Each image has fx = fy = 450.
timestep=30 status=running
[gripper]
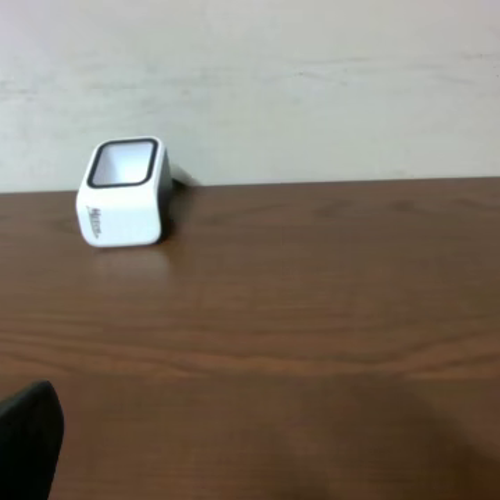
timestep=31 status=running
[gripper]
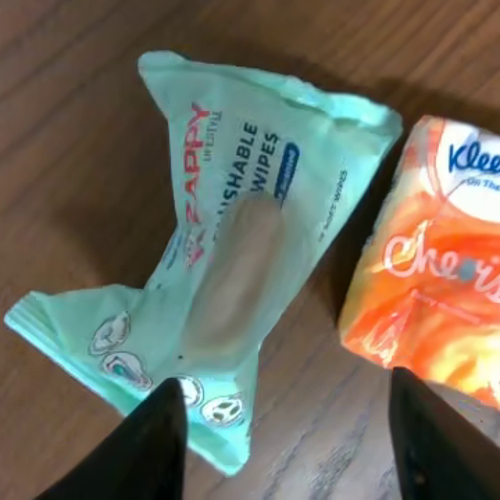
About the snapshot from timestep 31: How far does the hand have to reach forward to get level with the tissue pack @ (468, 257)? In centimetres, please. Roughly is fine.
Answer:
Approx. 5 centimetres.
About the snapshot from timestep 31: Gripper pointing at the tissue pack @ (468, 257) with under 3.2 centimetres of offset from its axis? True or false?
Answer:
False.
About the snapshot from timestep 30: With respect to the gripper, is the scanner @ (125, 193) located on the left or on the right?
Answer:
Left, judging by the image.
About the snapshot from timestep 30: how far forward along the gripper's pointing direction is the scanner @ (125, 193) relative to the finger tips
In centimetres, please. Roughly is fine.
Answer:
It's 38 centimetres.
